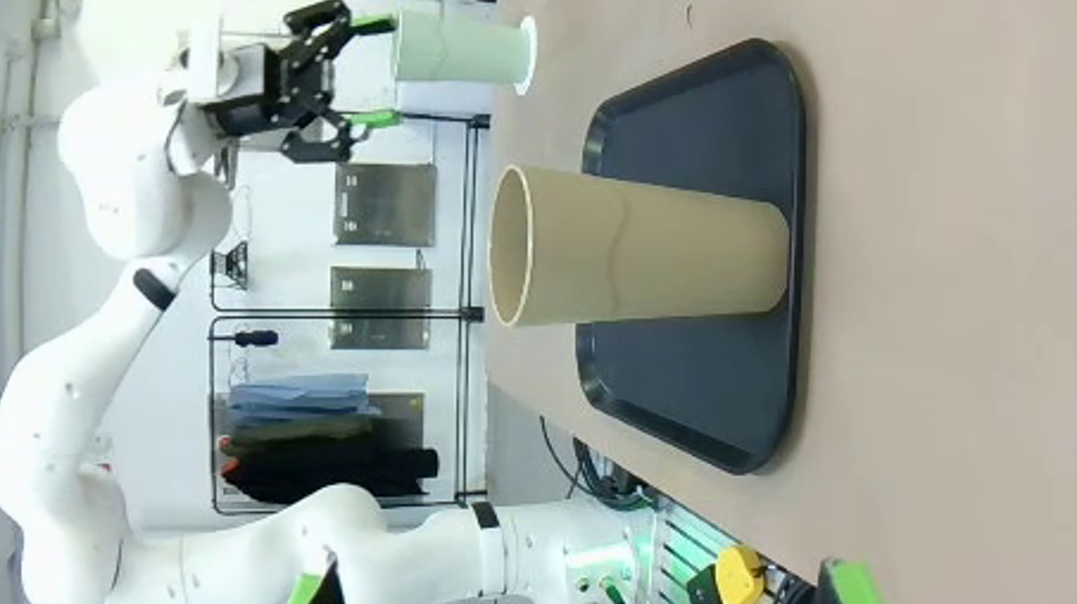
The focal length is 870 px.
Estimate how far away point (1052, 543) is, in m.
0.30
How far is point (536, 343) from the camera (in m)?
0.95
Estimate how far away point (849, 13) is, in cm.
42.1
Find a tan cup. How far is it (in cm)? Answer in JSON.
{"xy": [588, 250], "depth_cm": 42.7}
